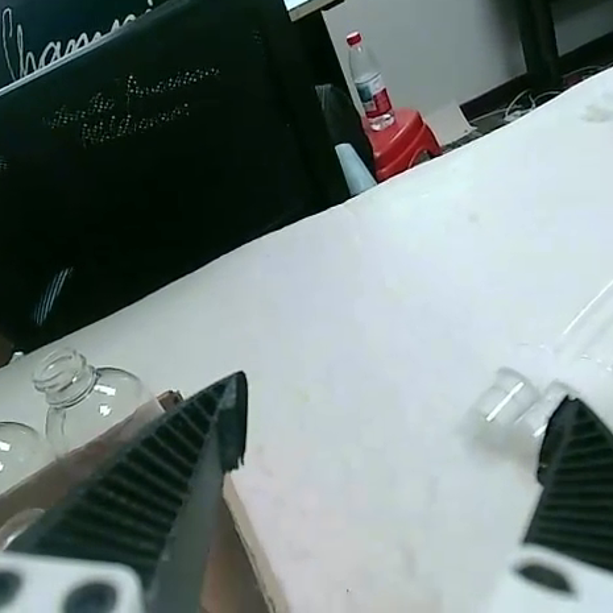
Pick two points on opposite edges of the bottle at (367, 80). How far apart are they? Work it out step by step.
True size ≈ 24.9 cm
Edges: (351, 33), (385, 128)
Size in pixels = √((385 - 351)² + (128 - 33)²) = 101 px
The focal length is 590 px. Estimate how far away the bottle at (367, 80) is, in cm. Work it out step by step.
Depth = focal length · true size / size in pixels = 590 · 24.9 / 101 = 145.5 cm
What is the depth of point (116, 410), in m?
0.23
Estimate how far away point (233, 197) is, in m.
0.69
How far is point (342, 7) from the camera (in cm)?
203.0
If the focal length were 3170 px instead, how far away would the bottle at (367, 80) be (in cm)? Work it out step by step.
Depth = focal length · true size / size in pixels = 3170 · 24.9 / 101 = 781.5 cm
